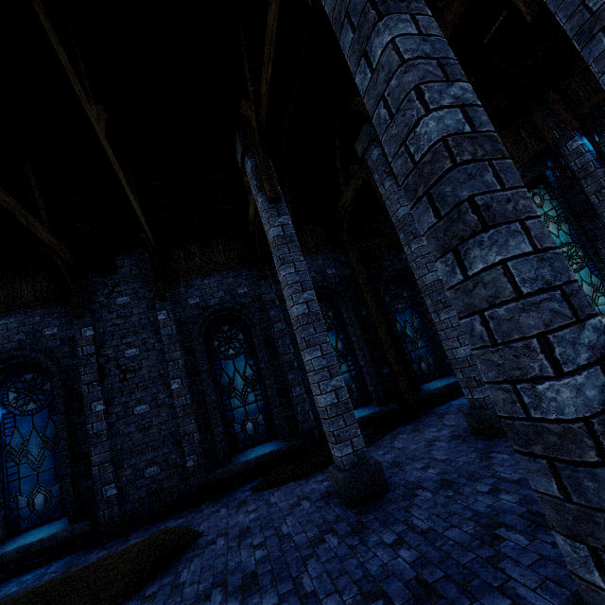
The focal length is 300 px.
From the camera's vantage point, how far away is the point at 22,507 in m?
6.96

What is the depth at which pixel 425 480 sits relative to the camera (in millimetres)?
4824

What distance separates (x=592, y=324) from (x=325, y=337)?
161 inches

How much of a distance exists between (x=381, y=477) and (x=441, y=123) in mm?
4931

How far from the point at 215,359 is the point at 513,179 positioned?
8.38 m

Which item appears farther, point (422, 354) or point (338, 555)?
point (422, 354)

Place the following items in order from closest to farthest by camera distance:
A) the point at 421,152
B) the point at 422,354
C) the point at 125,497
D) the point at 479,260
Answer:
the point at 479,260 < the point at 421,152 < the point at 125,497 < the point at 422,354

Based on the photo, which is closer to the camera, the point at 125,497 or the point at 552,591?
the point at 552,591

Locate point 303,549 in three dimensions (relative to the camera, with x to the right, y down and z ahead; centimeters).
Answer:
(2, 325, 397)

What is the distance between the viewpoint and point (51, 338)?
7758 millimetres

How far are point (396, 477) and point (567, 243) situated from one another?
320 inches

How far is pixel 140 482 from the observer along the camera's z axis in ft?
23.8

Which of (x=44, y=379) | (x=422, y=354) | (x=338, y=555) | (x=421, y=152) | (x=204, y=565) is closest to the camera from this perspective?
(x=421, y=152)

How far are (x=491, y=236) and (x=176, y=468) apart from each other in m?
8.46

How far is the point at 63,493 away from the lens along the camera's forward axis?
7.20 meters

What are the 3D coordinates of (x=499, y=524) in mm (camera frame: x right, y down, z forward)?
(2135, 2402, 3277)

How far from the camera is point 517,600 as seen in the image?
235 cm

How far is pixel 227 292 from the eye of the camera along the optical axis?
9.13 m

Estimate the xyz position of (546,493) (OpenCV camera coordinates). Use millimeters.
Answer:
(1309, 1025, 1620)

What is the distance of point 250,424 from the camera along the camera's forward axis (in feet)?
28.0

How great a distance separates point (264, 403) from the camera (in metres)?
8.79

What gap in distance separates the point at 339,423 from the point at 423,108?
4517 mm

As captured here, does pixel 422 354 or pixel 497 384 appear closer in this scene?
pixel 497 384
